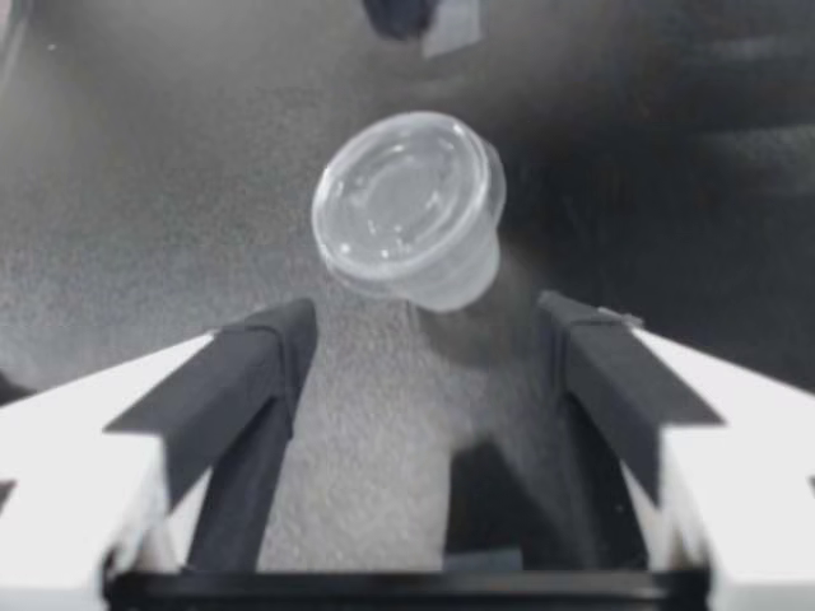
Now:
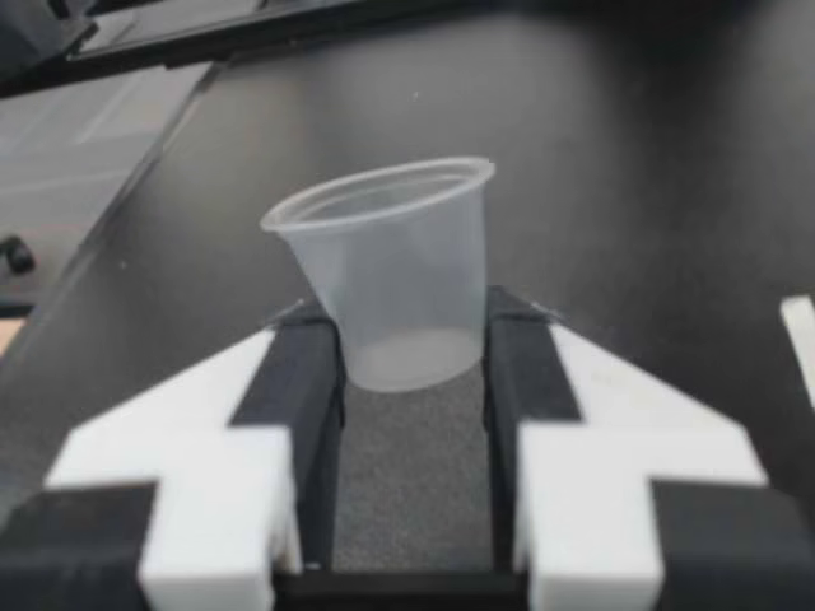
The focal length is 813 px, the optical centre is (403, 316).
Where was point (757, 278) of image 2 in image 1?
out of view
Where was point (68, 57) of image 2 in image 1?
out of view
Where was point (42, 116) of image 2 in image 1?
out of view
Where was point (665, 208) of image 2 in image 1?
out of view
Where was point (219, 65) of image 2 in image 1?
out of view
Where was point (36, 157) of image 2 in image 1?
out of view
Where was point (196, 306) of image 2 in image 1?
[142, 93]
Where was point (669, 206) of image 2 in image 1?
out of view
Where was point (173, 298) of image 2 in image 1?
[116, 89]
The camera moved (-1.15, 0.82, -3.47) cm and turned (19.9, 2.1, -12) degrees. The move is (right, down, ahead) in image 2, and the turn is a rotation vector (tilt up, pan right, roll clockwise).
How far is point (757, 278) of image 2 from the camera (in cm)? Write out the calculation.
Same point in image 1: out of view, so can't triangulate
Depth by eye ≈ 27.4 cm
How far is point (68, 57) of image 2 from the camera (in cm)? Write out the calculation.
Same point in image 1: out of view, so can't triangulate
Depth by eye ≈ 64.2 cm
